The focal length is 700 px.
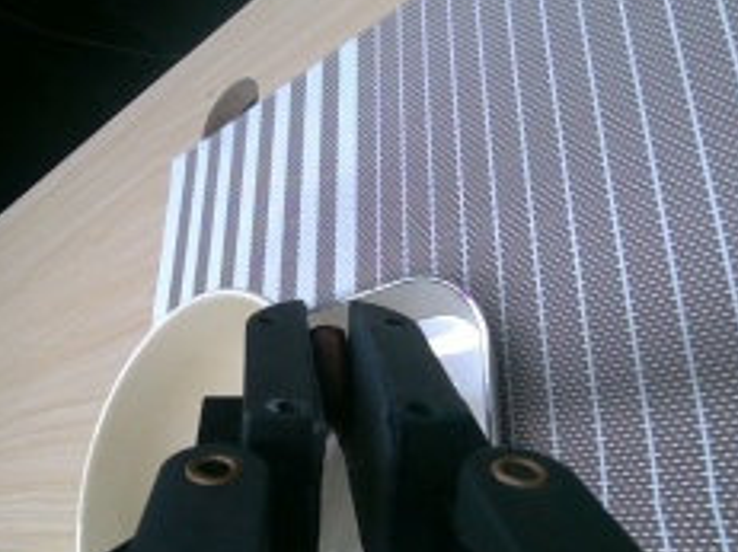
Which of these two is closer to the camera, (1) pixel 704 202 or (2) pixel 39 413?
(1) pixel 704 202

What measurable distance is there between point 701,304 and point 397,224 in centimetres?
11.5

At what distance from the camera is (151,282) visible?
0.40 meters

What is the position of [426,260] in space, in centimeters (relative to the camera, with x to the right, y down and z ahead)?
(2.0, -0.6, 26.4)

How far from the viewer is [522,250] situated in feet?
0.79

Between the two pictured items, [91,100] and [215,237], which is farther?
[91,100]

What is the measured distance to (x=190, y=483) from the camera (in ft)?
0.22

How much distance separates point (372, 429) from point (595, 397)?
5.28 inches

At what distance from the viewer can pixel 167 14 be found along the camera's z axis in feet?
5.13

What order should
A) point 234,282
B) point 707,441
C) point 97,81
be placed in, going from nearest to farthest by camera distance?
point 707,441 < point 234,282 < point 97,81

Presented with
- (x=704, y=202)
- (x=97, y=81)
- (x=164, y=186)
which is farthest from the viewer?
(x=97, y=81)

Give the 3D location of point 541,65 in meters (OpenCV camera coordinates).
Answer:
(0.059, -0.075, 0.263)

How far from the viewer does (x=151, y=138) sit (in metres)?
0.46

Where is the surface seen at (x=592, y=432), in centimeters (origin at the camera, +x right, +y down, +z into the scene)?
(6.1, 4.4, 20.3)

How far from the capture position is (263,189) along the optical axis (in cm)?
35.1

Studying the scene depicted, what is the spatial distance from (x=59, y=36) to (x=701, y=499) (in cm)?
160.6

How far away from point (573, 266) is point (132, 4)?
154.5 centimetres

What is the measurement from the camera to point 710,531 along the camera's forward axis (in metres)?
0.18

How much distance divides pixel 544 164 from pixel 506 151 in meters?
0.02

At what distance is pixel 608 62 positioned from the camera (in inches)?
9.64

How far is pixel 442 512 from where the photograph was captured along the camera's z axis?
0.08 metres

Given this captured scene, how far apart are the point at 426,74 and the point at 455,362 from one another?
0.424 ft

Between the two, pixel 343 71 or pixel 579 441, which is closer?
pixel 579 441
